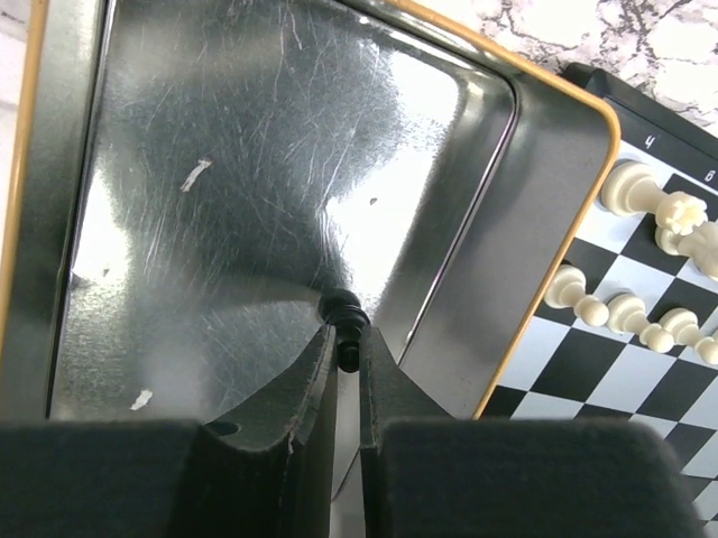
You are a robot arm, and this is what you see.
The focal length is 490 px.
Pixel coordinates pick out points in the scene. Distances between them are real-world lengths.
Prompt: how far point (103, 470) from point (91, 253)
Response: Around 12.3 cm

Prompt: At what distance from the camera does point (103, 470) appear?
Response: Around 3.2 cm

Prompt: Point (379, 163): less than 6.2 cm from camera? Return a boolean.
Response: False

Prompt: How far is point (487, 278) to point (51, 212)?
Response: Around 11.9 cm

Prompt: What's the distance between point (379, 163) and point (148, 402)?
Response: Around 11.2 cm

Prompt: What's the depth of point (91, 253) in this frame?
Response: Around 13.9 cm

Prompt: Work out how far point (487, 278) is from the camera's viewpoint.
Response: Around 14.3 cm

